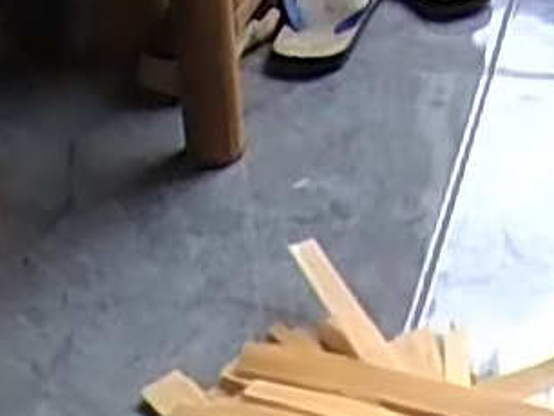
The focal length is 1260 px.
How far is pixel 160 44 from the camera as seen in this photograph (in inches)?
45.31

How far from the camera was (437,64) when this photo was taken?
1242mm

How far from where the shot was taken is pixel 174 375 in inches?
34.16

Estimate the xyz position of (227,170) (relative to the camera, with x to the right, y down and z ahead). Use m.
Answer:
(-0.044, -0.033, 1.111)

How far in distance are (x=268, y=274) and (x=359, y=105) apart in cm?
27.4

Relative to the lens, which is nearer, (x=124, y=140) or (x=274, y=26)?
(x=124, y=140)

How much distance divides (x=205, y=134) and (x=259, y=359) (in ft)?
1.016

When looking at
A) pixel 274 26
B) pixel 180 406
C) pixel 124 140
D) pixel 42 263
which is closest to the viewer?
pixel 180 406

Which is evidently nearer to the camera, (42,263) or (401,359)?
(401,359)

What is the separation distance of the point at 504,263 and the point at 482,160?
181 millimetres

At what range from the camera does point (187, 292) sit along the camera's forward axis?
0.973m

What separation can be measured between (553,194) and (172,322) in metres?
0.347

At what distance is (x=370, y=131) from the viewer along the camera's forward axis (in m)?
1.169

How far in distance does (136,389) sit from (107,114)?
0.365m

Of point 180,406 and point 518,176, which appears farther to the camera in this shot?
point 518,176

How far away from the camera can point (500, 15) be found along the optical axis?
4.316ft

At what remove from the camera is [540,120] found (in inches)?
45.37

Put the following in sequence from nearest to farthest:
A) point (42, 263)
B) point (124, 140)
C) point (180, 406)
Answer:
point (180, 406)
point (42, 263)
point (124, 140)

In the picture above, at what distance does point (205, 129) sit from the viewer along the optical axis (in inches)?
44.08

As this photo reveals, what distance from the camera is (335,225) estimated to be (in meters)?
1.021

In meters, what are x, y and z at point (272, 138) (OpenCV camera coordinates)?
(-0.004, -0.064, 1.148)

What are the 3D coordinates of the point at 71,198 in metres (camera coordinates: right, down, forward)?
(-0.177, -0.009, 1.082)

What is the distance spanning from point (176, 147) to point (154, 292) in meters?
0.199
